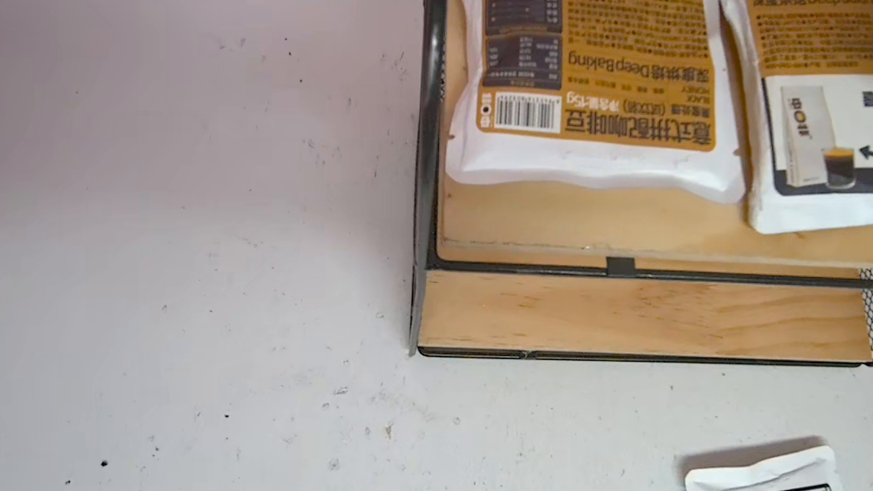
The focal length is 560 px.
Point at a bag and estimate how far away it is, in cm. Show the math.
Position in the image: (595, 101)
Opposite edges: (467, 29), (721, 40)
Size in pixels = √((721 − 467)² + (40 − 29)²) = 254 px
Real size ≈ 8.8 cm
Depth = focal length × real size ÷ size in pixels = 560 × 8.8 ÷ 254 = 19.4 cm
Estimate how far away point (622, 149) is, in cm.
18.2
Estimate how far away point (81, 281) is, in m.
0.331
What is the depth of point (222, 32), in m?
0.382
